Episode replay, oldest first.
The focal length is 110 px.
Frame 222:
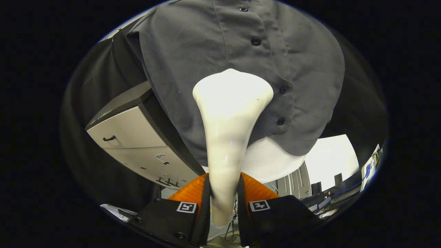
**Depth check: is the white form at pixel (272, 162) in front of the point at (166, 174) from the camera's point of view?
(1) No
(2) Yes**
(2) Yes

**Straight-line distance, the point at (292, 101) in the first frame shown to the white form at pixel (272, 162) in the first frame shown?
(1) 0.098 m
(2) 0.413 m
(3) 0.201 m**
(3) 0.201 m

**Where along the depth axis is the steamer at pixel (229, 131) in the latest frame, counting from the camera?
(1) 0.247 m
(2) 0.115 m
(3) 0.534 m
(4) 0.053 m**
(2) 0.115 m

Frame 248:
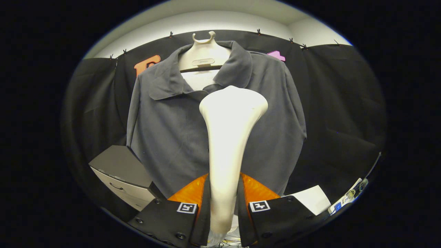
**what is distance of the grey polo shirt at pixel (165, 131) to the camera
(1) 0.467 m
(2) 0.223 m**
(2) 0.223 m

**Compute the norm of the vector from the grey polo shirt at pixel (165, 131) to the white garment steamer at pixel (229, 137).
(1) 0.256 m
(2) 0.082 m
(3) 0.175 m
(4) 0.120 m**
(3) 0.175 m

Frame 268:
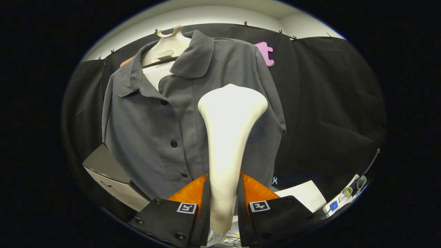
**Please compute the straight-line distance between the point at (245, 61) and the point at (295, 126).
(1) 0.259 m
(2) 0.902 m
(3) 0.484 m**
(2) 0.902 m

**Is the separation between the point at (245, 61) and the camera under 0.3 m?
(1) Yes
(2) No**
(1) Yes

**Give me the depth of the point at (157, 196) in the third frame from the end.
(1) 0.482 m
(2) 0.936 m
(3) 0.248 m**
(2) 0.936 m

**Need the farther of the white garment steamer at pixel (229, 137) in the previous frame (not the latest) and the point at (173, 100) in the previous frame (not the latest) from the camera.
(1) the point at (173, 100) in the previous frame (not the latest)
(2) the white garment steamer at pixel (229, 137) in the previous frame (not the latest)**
(1) the point at (173, 100) in the previous frame (not the latest)

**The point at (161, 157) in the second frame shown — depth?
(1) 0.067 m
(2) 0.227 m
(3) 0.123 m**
(2) 0.227 m

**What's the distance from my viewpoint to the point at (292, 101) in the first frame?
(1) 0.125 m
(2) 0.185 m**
(2) 0.185 m

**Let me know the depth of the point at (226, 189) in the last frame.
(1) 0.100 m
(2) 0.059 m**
(1) 0.100 m

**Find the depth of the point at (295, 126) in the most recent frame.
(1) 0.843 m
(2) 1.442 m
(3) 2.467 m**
(1) 0.843 m

